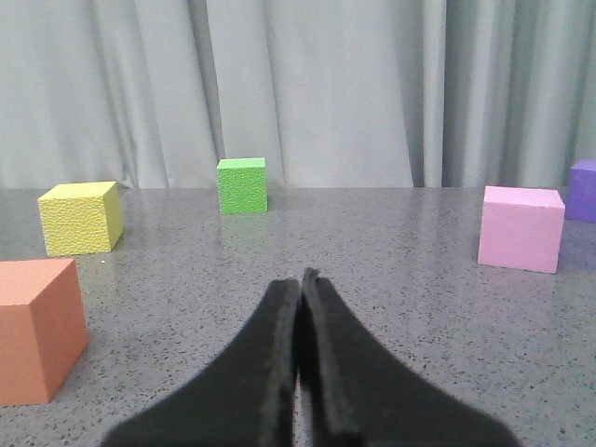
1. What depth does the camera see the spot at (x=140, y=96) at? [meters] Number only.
0.70
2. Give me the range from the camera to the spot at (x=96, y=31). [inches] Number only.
27
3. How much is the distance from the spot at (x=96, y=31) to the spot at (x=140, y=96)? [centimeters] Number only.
11
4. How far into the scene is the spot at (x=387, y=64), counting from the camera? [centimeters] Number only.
65
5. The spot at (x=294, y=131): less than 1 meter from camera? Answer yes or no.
Yes.
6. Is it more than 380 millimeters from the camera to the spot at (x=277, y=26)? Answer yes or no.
Yes.
